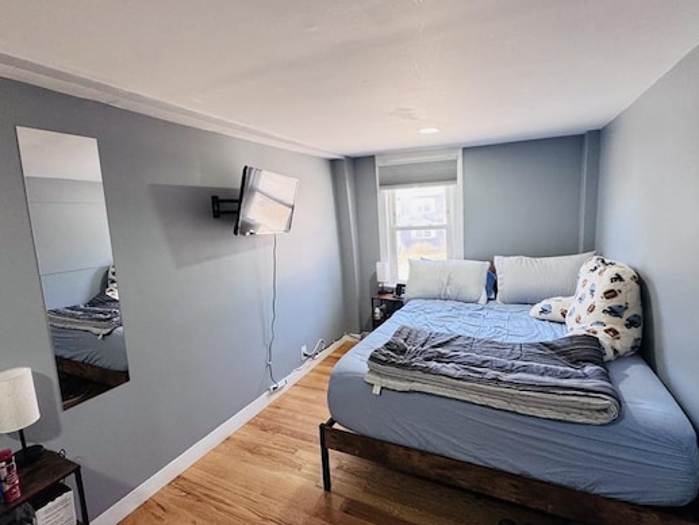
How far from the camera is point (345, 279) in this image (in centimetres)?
418

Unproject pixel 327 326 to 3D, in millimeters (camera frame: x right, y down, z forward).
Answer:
(-235, 674, 3838)

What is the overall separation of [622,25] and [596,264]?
61.3 inches

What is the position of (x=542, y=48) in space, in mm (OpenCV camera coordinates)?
(728, -811, 1409)

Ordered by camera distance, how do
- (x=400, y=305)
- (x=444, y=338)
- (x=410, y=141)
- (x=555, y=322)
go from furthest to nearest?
(x=400, y=305) → (x=410, y=141) → (x=555, y=322) → (x=444, y=338)

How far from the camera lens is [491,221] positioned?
3.61 meters

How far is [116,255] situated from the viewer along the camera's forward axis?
1.79 meters

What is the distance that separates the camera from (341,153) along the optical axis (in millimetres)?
3651

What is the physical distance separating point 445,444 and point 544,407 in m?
0.45

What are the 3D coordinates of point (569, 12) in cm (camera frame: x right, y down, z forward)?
(68, -77, 116)

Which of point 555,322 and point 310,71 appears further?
point 555,322

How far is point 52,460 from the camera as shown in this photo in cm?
137

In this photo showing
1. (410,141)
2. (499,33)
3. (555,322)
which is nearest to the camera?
(499,33)

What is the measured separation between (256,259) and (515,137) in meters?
2.45

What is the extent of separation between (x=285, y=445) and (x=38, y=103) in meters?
2.26

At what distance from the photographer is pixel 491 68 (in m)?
1.58

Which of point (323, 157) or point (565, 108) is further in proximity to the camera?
point (323, 157)

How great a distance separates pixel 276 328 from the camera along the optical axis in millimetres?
3015

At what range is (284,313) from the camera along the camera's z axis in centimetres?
312

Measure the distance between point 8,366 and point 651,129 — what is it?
3161mm

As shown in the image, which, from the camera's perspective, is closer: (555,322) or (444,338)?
(444,338)

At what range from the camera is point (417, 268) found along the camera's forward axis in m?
3.56

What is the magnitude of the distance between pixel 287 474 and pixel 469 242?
265cm
